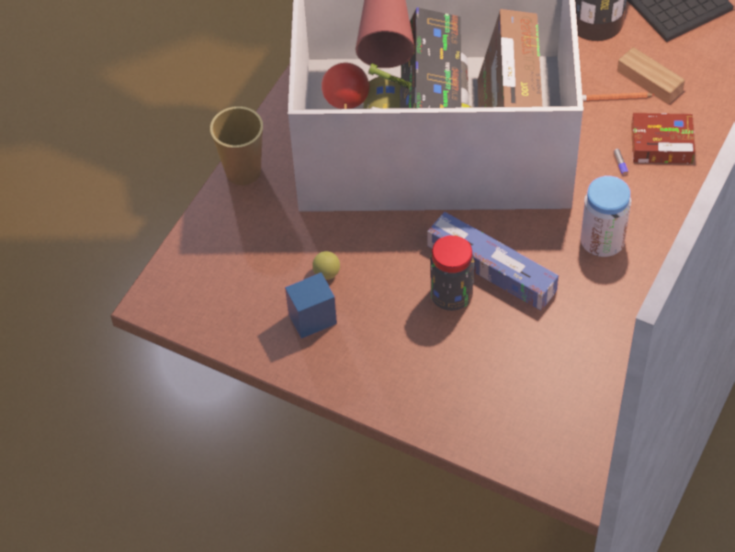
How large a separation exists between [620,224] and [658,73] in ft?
1.096

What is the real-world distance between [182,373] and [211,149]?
0.531 m

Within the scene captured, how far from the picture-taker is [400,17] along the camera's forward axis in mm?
2429

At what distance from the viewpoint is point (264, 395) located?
311.6cm

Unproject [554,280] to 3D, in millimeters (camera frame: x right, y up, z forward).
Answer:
(260, -6, 2364)

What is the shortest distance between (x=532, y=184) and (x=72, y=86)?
143.8 cm

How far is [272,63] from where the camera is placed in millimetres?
3580

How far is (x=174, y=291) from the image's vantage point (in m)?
2.421

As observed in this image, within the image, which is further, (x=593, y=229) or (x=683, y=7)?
(x=683, y=7)

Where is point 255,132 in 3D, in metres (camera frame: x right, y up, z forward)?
(-0.164, 0.211, 2.496)

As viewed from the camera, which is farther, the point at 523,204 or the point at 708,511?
the point at 708,511

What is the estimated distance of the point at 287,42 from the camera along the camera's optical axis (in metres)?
3.611

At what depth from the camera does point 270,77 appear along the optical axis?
140.03 inches

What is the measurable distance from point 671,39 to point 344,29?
1.684 feet

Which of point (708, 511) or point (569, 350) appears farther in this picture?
point (708, 511)

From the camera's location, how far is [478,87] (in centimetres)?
259.7

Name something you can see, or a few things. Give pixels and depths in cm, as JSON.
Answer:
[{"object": "block", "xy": [650, 75], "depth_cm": 258.4}]

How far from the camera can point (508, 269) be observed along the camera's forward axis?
237.7 cm
